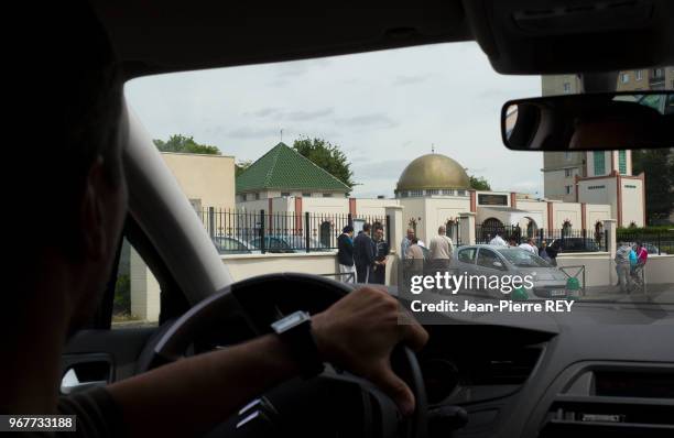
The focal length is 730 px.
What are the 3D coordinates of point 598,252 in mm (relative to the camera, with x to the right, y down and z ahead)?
(8993, 1155, 25266)

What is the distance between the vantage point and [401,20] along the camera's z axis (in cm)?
234

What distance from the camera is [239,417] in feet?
7.29

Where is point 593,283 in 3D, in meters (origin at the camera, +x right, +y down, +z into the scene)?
(3.49, 0.88, 10.02)

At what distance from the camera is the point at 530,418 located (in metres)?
2.47

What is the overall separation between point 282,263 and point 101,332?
1407 centimetres

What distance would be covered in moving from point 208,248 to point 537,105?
4.75 ft

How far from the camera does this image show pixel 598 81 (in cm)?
248

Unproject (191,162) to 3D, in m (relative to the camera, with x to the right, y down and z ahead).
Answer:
(-4.47, -1.74, 22.52)

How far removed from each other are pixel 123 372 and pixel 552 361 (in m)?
1.66

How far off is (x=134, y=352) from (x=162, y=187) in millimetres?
692

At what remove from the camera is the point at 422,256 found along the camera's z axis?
14828 mm

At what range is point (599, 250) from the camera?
26.1 meters

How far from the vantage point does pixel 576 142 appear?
8.25 feet

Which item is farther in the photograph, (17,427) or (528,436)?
(528,436)

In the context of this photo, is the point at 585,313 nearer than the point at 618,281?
Yes

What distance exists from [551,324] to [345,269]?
1400 cm

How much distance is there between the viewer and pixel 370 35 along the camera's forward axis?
2.46 meters

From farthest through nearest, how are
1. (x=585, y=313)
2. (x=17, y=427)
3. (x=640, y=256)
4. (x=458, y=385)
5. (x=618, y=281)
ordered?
(x=640, y=256) → (x=618, y=281) → (x=585, y=313) → (x=458, y=385) → (x=17, y=427)

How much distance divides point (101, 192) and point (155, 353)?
61.3 inches

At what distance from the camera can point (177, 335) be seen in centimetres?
241

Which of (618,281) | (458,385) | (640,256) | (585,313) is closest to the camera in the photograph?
(458,385)
